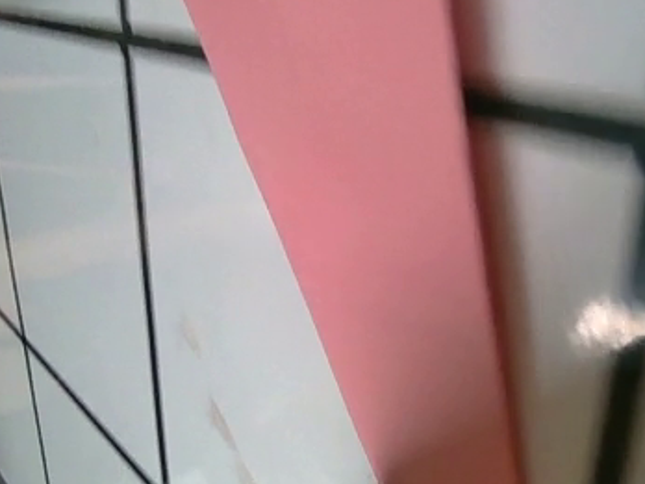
range offset the point at [258, 8] behind the point at [588, 65]: 3.2 cm
range offset the point at [254, 466] behind the point at [469, 388]: 4.8 cm
true distance the point at [469, 412] to the point at [258, 8]: 5.5 cm
distance between the point at [588, 65] and the point at [469, 388]: 3.5 cm
the point at [353, 95] camera depth: 8.1 cm
the point at [582, 323] camera depth: 6.6 cm
the point at [469, 412] z-depth: 7.8 cm
